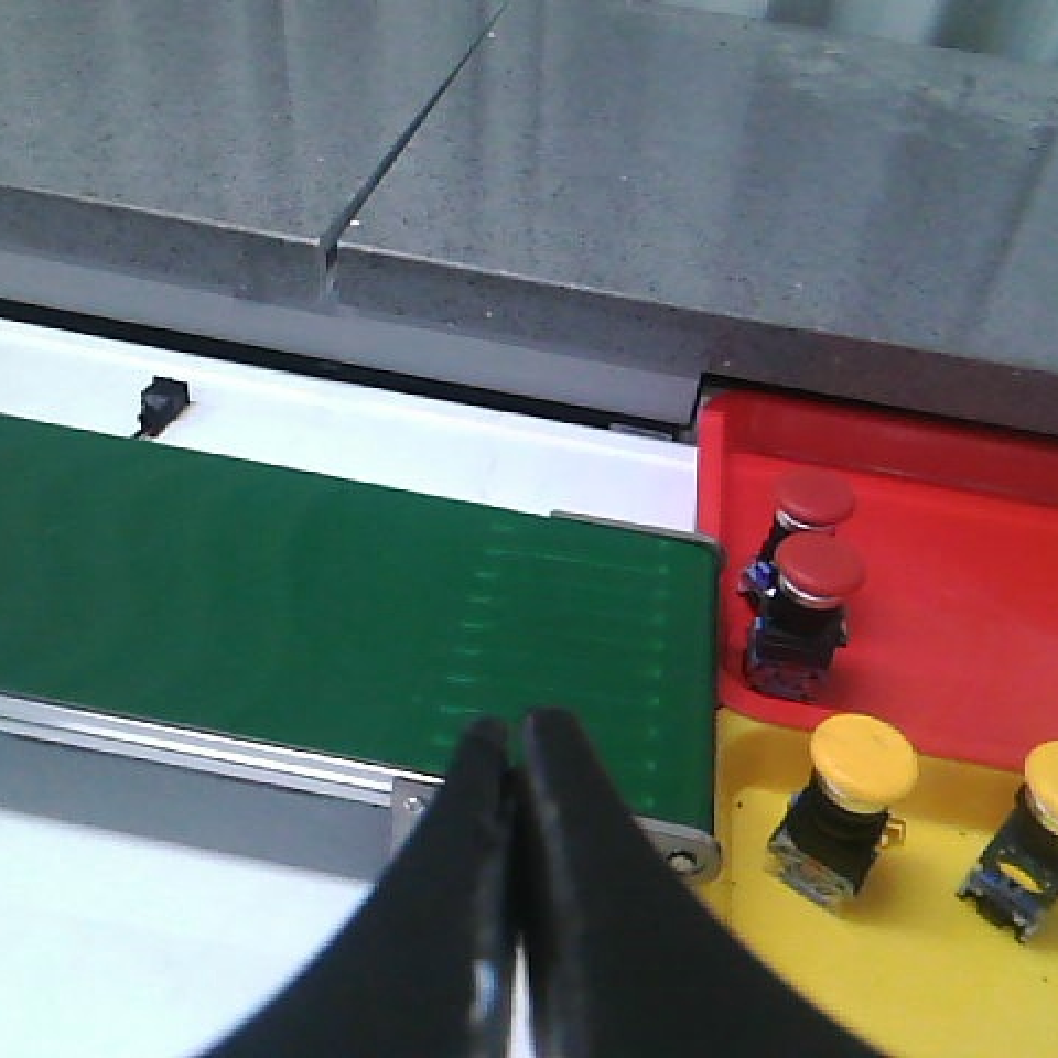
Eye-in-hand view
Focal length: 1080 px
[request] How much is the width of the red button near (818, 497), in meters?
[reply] Approx. 0.036 meters.
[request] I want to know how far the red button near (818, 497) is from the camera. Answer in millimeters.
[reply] Approx. 498 millimeters.
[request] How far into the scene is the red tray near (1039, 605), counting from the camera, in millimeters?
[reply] Approx. 571 millimeters.
